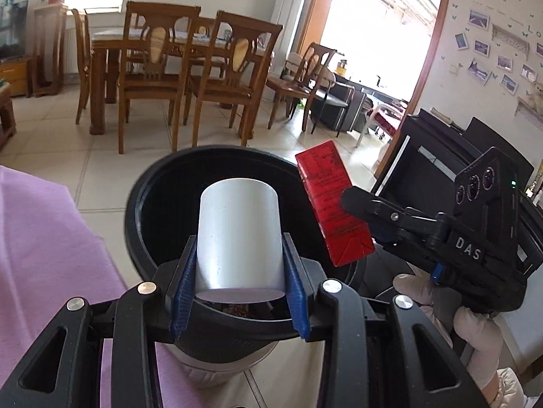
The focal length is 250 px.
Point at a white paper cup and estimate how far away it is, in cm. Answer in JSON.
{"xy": [240, 248], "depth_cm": 8.5}
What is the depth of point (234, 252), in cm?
8.5
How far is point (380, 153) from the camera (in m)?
2.702
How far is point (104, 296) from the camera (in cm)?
15.1
